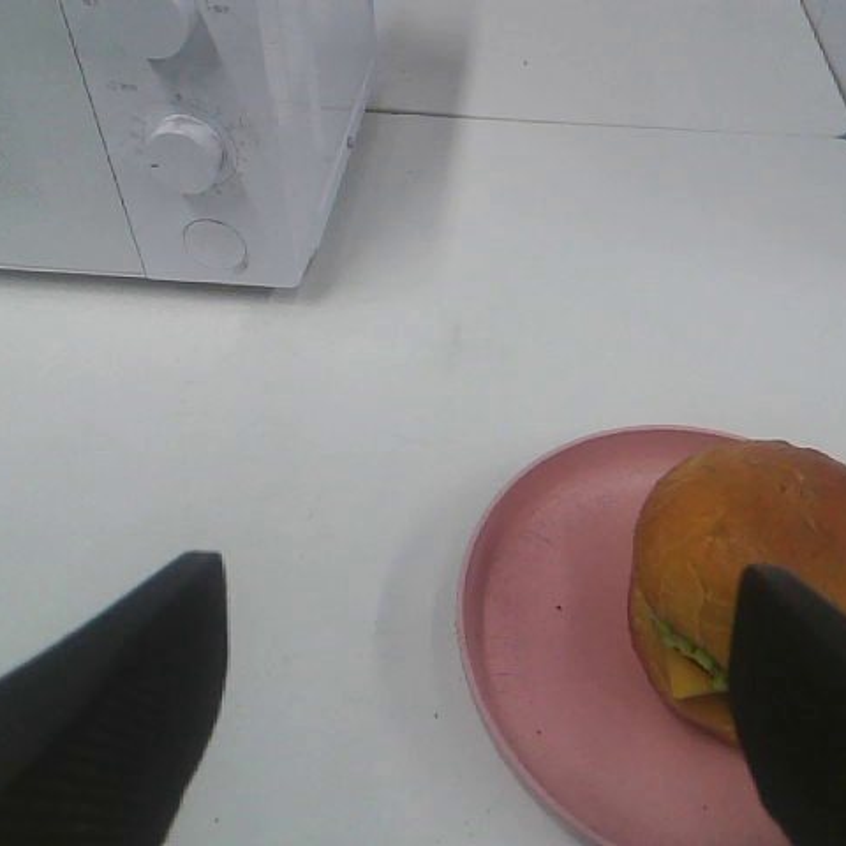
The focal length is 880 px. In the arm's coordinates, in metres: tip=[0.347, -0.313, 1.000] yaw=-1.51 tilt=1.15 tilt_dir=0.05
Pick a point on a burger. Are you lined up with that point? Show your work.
Burger: pixel (776, 510)
Where the gripper would land, going straight down: below the picture
Offset right in the picture ≈ 0.108 m
Offset up in the picture ≈ 0.126 m
Picture right, in the arm's axes = (cos(yaw), sin(yaw)) = (cos(-1.51), sin(-1.51)) = (0.061, -0.998)
Picture up, in the arm's axes = (-sin(yaw), cos(yaw)) = (0.998, 0.061)
Move = offset right × picture right + offset up × picture up = 0.108 × (0.061, -0.998) + 0.126 × (0.998, 0.061) = (0.132, -0.100) m
Goal = tip + move = (0.347, -0.313) + (0.132, -0.100) = (0.479, -0.413) m
Distance to move = √(0.132² + (-0.100)²) = 0.166 m
Lined up (within 0.02 m)? 0.166 ≥ 0.02, so no
